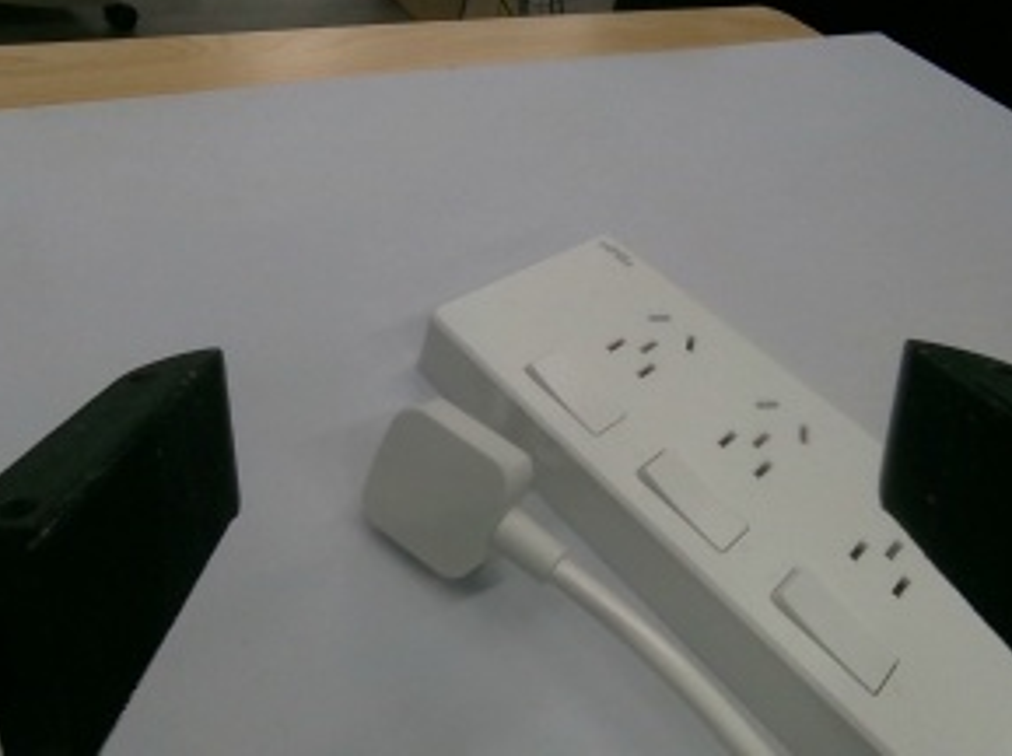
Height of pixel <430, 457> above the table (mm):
29
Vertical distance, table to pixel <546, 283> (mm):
24
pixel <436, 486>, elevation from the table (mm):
24
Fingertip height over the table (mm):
99
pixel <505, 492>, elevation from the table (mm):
32
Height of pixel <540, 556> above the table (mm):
23
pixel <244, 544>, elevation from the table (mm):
0
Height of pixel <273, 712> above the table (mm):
0
